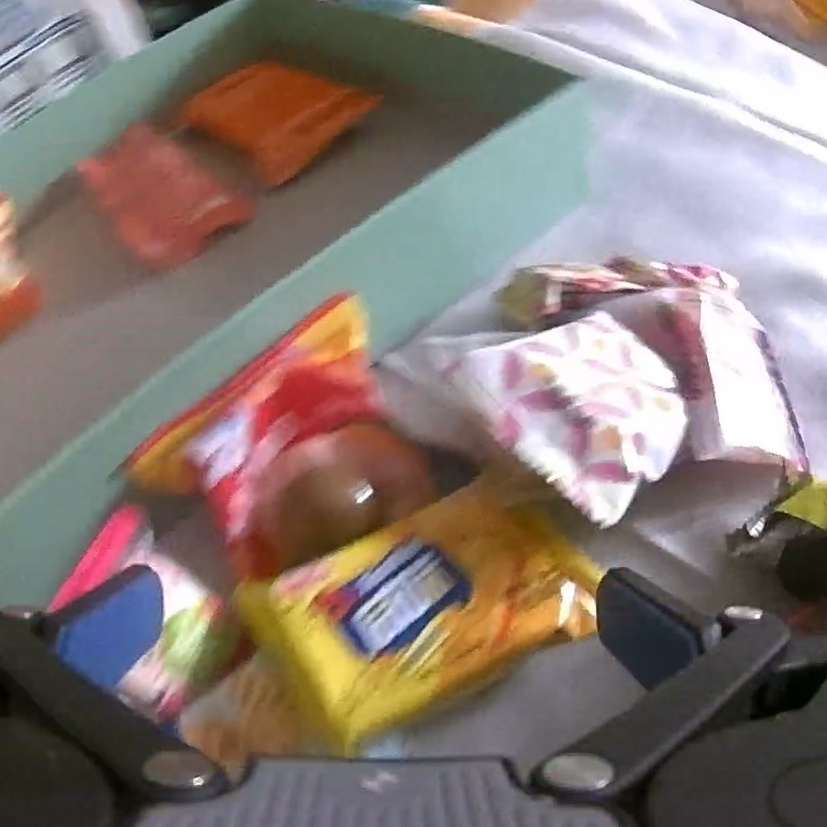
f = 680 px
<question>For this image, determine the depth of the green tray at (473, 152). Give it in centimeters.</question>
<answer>21</answer>
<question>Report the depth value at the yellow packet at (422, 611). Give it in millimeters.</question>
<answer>164</answer>
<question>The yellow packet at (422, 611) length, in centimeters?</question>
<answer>8</answer>
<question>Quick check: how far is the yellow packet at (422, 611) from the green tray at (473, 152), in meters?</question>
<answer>0.14</answer>
